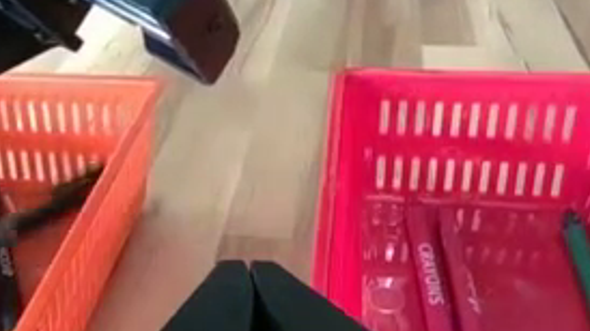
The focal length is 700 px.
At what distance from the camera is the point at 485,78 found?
0.288 meters

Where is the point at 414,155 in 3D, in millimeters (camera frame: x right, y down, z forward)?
(49, -4, 303)

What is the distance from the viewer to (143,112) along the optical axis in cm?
26.8

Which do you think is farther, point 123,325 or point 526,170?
point 526,170

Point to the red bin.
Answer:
(554,248)

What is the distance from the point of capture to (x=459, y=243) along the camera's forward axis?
0.284 metres

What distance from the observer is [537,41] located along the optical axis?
44.4 centimetres

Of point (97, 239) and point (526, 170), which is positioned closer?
point (97, 239)

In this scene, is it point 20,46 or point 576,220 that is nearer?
point 20,46

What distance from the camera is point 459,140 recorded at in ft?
0.979

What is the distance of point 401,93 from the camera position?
294 millimetres

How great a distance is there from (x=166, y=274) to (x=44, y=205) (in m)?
0.069

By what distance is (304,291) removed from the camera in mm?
92

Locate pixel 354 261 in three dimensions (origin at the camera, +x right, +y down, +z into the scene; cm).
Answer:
(2.1, 3.5, 25.9)

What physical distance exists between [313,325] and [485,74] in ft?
0.743

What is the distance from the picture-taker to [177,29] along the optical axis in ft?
0.627

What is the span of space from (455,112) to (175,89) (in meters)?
0.173

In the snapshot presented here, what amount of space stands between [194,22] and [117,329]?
12.0cm
